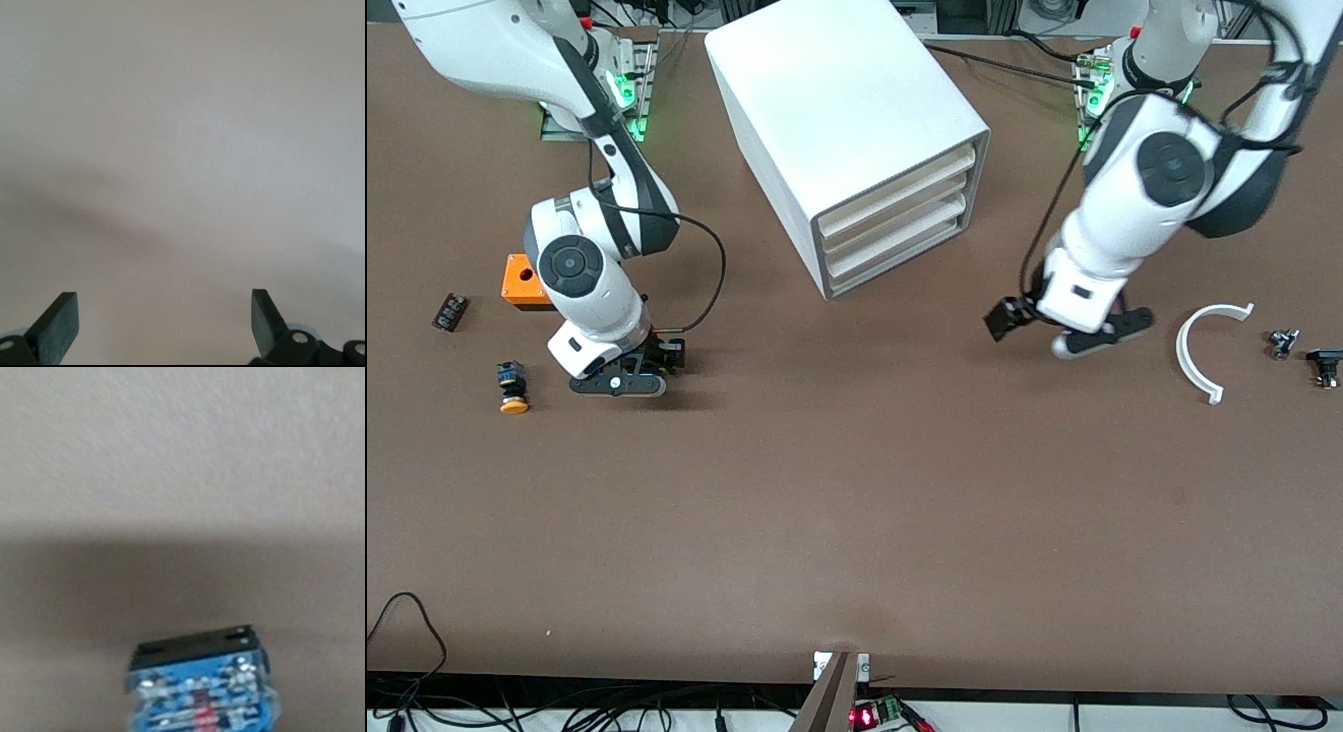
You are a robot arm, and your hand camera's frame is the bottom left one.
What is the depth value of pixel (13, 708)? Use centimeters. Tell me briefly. The depth of pixel (13, 708) is 19.2cm.
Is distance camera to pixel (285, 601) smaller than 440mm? Yep.
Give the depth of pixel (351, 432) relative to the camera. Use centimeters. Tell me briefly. Looking through the camera, pixel (351, 432) is about 18.3cm away.
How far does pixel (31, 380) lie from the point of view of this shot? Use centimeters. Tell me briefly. Pixel (31, 380) lies at roughly 18.3cm from the camera.
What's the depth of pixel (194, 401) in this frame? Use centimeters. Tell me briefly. The estimated depth of pixel (194, 401) from the camera is 18.3cm.
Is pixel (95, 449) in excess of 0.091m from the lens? Yep.
